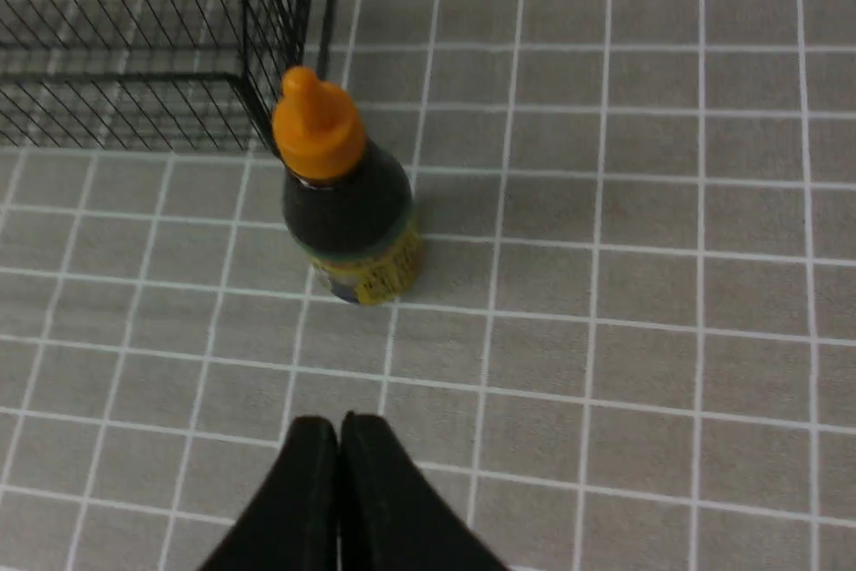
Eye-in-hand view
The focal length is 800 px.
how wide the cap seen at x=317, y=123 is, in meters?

It's about 0.03 meters across.

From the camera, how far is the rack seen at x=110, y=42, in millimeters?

The camera is 517 millimeters from the rack seen at x=110, y=42.

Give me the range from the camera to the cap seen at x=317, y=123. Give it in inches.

It's roughly 11 inches from the lens.

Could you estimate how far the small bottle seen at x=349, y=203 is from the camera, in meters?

0.31 meters or so.

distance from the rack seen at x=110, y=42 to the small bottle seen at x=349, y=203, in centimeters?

~28 centimeters

